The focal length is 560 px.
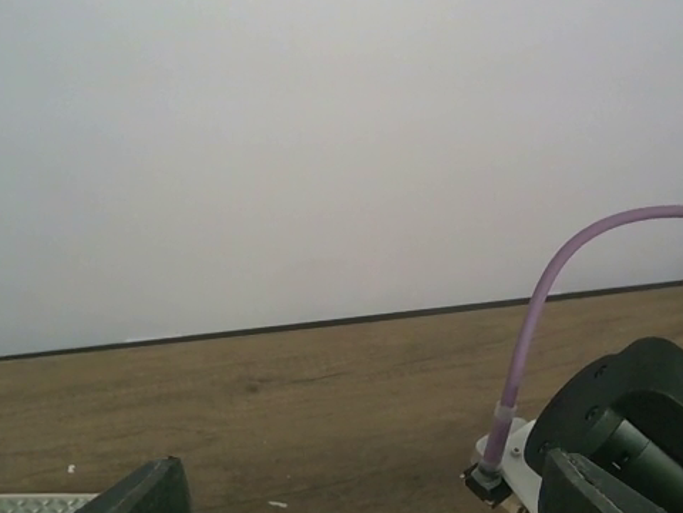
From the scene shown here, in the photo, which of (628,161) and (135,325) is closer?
(135,325)

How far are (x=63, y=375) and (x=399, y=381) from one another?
35.1cm

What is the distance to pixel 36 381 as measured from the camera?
571mm

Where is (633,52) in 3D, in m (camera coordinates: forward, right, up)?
(0.643, 0.340, 0.237)

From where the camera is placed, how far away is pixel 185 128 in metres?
0.562

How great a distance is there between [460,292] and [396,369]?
0.191 m

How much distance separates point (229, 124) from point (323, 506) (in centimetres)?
37.2

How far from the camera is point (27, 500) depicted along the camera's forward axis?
398 mm

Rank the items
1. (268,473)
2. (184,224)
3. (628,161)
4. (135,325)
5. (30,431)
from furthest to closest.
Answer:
(628,161) > (135,325) > (184,224) > (30,431) > (268,473)

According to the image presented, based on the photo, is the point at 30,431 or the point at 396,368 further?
the point at 396,368

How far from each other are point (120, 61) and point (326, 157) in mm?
218

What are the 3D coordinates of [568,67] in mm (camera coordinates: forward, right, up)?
(632, 258, 214)

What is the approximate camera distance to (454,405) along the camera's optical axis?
0.566 m

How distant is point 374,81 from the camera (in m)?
0.586

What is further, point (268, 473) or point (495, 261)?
point (495, 261)

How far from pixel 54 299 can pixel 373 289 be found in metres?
0.367

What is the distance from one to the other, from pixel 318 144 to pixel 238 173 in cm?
9.0

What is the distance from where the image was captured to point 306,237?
2.147 ft

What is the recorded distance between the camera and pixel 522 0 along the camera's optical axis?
1.909ft

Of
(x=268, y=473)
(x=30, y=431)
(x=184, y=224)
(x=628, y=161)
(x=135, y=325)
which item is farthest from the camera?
(x=628, y=161)

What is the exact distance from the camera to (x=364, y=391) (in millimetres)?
578

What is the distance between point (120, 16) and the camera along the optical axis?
0.502 meters

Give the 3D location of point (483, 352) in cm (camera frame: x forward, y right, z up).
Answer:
(64.4, 16.6, -11.3)
